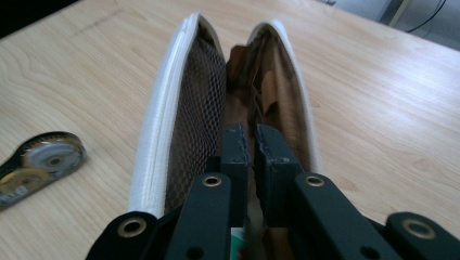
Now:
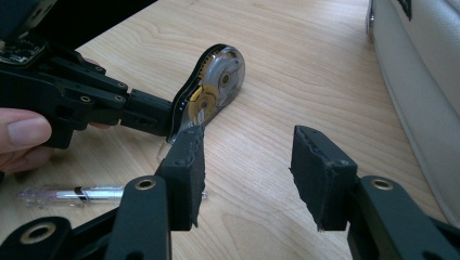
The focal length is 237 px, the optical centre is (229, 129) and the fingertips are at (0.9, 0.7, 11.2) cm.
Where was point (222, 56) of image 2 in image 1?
[55, 143]
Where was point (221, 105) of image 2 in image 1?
[54, 178]
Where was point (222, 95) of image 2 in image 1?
[57, 170]
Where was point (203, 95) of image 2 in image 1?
[22, 176]
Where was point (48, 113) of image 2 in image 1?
out of view
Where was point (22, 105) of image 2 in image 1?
out of view
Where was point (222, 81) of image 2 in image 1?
[51, 163]
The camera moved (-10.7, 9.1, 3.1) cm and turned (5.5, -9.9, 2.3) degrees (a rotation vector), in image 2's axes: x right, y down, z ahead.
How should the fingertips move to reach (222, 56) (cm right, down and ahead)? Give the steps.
Same point in image 1: (55, 143)
Lens distortion: small
Without the rotation = (55, 143) rotated by (-5.5, 9.9, -2.3) degrees = (111, 169)
Disparity in y = 169 − 56 = 113 px
Pixels from centre = 169 − 129 = 40 px
Depth = (focal length × move down − pixels from centre × move ahead) ÷ disparity = (237 × 9.1 − 40 × 3.1) ÷ 113 = (2156.7 − 124) ÷ 113 = 2032.7 ÷ 113 = 18.0 cm
Right of the camera = (x − centre x) × depth ÷ focal length = (222 − 229) × 18.0 ÷ 237 = -0.5 cm
Down from the camera = (y − centre y) × depth ÷ focal length = (56 − 129) × 18.0 ÷ 237 = -5.5 cm
From the fingertips = (right, down, depth) − fingertips = (-0.5, -5.5, 18.0) − (0.9, 0.7, 11.2) = (-1.4, -6.2, 6.8) cm
If I closed now, would that point be between the fingertips? no
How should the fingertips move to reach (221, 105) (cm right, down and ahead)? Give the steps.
Same point in image 1: (54, 178)
Lens distortion: small
Without the rotation = (54, 178) rotated by (-5.5, 9.9, -2.3) degrees = (110, 202)
Disparity in x = 110 − 221 = -111 px
Pixels from centre = 110 − 229 = -119 px
Depth = (focal length × move right − pixels from centre × move ahead) ÷ disparity = (237 × (-10.7) − (-119) × 3.1) ÷ (-111) = (-2535.9 − (-368.9)) ÷ (-111) = -2167 ÷ (-111) = 19.5 cm
Right of the camera = (x − centre x) × depth ÷ focal length = (221 − 229) × 19.5 ÷ 237 = -0.7 cm
Down from the camera = (y − centre y) × depth ÷ focal length = (105 − 129) × 19.5 ÷ 237 = -2.0 cm
From the fingertips = (right, down, depth) − fingertips = (-0.7, -2.0, 19.5) − (0.9, 0.7, 11.2) = (-1.6, -2.7, 8.3) cm
If I closed now, would that point be between the fingertips? no
